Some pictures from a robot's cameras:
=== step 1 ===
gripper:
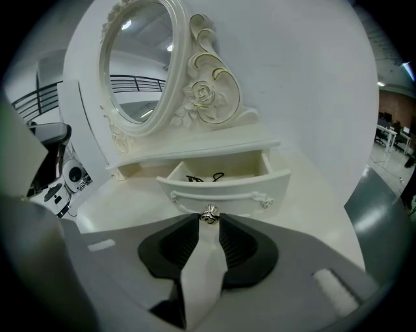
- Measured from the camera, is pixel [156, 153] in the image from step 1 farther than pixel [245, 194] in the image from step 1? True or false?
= true
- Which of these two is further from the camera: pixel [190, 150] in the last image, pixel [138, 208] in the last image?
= pixel [138, 208] in the last image
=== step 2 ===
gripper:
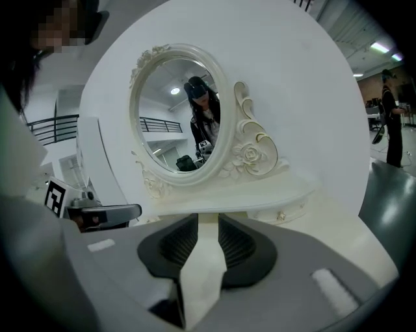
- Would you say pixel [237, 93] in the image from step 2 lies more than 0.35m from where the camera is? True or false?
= false
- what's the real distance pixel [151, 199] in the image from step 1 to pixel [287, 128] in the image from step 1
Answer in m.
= 0.391
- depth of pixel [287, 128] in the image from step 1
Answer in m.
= 0.203
